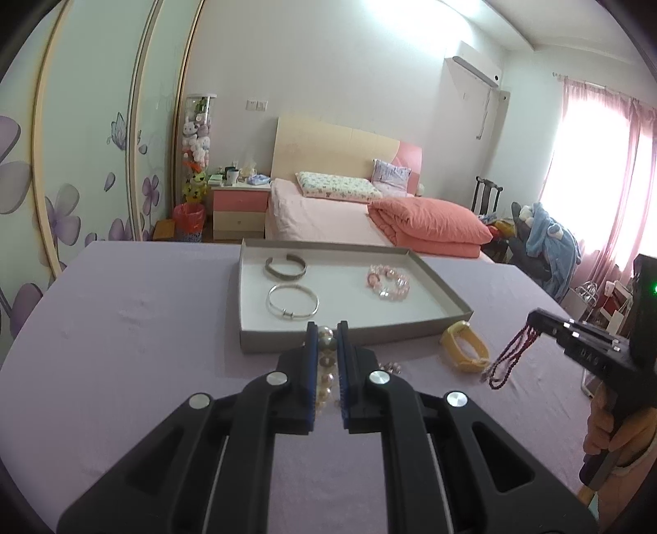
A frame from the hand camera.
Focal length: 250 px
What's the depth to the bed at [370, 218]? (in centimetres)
170.9 centimetres
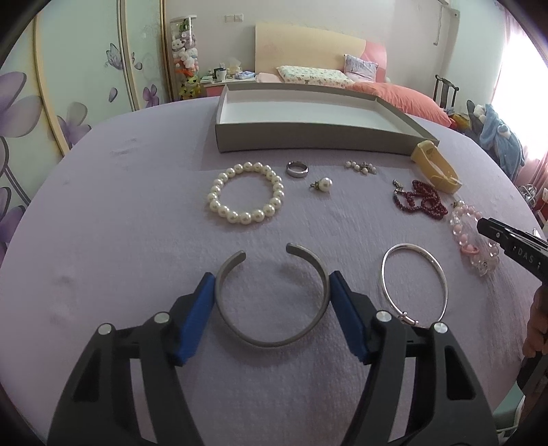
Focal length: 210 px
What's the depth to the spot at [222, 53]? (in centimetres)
152.9 centimetres
